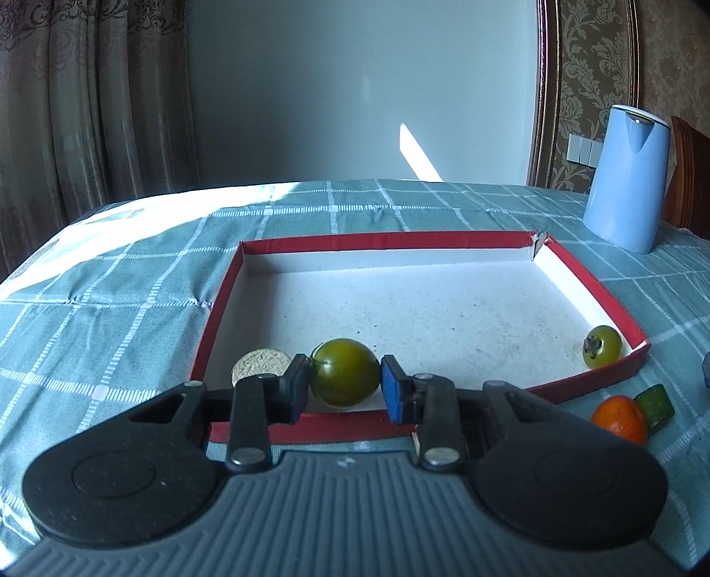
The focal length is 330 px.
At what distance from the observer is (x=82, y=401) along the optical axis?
0.533ft

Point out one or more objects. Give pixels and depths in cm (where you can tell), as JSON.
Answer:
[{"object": "pale round slice", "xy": [259, 366]}, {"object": "green tomato", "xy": [344, 372], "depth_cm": 14.0}, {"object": "blue kettle", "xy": [626, 177]}, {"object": "red-rimmed white tray", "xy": [443, 242], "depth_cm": 31.1}, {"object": "orange fruit", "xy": [620, 418]}]

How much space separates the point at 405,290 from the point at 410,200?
0.256m

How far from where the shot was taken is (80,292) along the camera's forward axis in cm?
27.0

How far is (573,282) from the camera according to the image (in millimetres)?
265

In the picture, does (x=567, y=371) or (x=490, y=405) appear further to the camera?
(x=567, y=371)

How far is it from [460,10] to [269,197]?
34.78 inches

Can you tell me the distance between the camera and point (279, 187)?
553 mm

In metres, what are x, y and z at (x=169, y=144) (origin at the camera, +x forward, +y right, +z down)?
(0.992, -0.630, -0.493)

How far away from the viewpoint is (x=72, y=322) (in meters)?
0.231

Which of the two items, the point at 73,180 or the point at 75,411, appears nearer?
the point at 75,411

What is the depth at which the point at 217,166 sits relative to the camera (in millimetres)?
1136

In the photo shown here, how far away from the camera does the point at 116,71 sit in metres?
0.611

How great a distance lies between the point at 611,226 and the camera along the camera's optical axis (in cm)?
39.6

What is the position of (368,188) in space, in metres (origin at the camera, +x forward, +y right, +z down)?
(0.546, 0.039, -0.158)

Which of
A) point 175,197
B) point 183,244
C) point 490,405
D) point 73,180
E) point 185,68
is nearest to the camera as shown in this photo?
point 490,405

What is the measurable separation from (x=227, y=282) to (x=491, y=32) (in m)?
1.070

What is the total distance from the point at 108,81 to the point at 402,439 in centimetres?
104.4
